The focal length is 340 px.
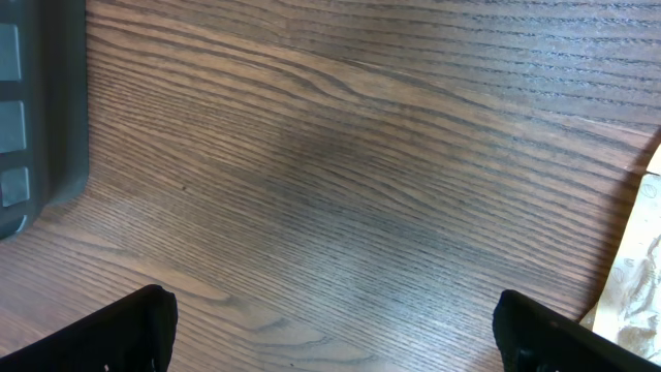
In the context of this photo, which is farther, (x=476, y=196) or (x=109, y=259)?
(x=109, y=259)

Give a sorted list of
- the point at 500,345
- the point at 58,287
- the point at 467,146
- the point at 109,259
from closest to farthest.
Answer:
the point at 500,345 < the point at 467,146 < the point at 109,259 < the point at 58,287

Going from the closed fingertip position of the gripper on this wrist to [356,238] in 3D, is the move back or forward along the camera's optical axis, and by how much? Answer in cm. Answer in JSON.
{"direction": "forward", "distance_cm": 9.5}

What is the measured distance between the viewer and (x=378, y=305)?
0.20 meters

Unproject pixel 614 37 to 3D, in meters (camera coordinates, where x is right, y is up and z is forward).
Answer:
(0.113, 0.060, 0.133)

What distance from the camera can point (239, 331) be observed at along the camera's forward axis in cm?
23.6

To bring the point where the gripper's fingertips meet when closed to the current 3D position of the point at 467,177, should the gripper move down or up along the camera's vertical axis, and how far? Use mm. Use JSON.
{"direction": "up", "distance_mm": 38}

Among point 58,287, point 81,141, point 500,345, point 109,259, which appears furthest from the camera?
point 58,287

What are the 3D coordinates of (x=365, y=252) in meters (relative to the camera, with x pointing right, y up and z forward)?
(0.019, -0.037, 0.191)

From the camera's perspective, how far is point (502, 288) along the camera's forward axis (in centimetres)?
17.4

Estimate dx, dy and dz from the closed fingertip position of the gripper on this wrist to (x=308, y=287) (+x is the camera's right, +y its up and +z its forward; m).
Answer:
(-0.014, -0.029, 0.113)

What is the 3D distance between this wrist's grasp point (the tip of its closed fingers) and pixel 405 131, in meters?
0.10

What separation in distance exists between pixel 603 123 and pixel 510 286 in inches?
3.45

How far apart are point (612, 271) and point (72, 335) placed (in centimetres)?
20.4

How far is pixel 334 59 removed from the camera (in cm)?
16.7

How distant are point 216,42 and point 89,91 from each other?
0.10m

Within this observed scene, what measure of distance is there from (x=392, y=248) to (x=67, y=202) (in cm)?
24.3

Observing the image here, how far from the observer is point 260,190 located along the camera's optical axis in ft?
0.66

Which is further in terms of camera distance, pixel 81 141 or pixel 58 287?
pixel 58 287

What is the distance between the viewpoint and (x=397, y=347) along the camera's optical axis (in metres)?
0.20

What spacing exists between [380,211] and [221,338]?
156 mm

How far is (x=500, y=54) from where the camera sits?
146 millimetres

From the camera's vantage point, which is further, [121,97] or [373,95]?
[121,97]

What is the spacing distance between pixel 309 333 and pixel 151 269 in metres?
0.12

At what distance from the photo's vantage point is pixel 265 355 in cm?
23.5

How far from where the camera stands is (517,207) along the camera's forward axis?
161 millimetres

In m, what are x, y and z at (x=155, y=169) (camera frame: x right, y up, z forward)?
(-0.115, 0.011, 0.218)
